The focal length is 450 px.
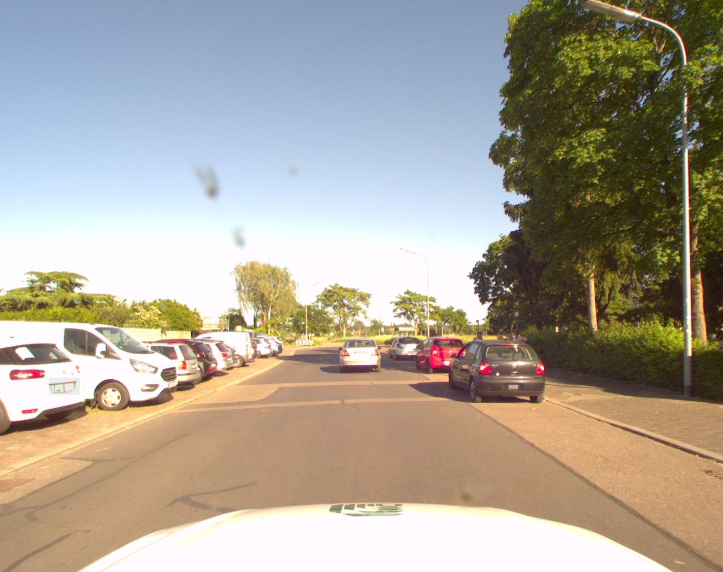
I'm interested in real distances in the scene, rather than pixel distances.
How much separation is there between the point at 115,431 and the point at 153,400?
234 cm

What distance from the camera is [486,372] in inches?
393

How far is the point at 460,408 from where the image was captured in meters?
9.48

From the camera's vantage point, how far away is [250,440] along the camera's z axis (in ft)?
21.9

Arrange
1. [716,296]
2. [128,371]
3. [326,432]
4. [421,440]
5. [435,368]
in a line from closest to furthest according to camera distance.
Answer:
[421,440], [326,432], [128,371], [435,368], [716,296]

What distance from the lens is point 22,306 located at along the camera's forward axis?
29171 millimetres

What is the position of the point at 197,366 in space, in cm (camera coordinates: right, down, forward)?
(-513, 250, 1376)

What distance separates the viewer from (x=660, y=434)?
687 cm

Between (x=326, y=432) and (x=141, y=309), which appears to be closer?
(x=326, y=432)

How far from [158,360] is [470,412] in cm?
743

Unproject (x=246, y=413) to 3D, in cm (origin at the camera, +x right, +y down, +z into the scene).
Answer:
(-247, 269, 935)

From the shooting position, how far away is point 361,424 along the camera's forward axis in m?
7.72

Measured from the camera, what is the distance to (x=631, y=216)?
573 inches

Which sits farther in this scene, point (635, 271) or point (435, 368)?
point (435, 368)

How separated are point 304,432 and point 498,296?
1801 inches

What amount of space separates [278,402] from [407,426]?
424 centimetres

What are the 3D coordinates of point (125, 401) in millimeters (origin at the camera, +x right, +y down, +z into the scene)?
(-5103, 2459, 9421)

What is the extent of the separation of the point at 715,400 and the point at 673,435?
382 cm

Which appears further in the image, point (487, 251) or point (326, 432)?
point (487, 251)

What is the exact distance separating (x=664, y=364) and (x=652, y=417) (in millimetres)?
3581

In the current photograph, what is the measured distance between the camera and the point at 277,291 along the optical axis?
6130 cm

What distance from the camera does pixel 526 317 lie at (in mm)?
38574

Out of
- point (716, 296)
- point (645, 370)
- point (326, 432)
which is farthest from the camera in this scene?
point (716, 296)
